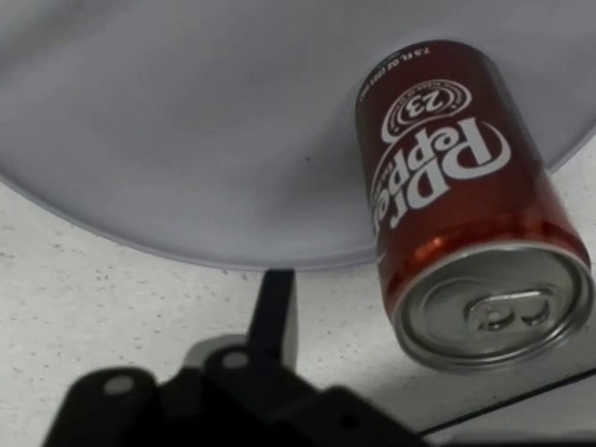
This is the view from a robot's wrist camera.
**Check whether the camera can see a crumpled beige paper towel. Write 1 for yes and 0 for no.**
0

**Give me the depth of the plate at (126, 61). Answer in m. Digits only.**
0.239

